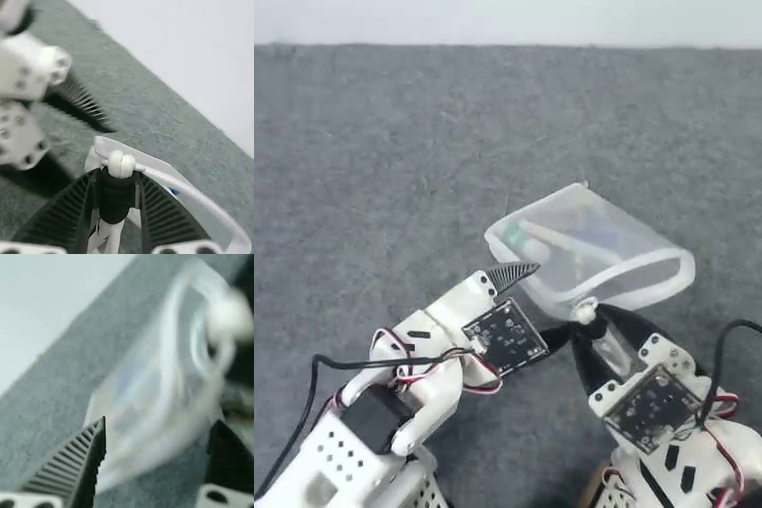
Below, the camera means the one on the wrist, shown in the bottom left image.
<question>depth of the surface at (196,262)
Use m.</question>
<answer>I'd say 0.448 meters.</answer>
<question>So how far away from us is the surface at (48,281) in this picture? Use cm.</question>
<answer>Roughly 49.9 centimeters.</answer>
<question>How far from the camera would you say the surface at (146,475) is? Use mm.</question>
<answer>Looks like 249 millimeters.</answer>
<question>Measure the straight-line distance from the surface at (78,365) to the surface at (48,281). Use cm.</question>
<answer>Looks like 20.9 centimeters.</answer>
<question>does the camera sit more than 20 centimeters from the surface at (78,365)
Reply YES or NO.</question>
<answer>YES</answer>
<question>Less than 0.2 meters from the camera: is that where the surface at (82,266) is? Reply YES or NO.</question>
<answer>NO</answer>
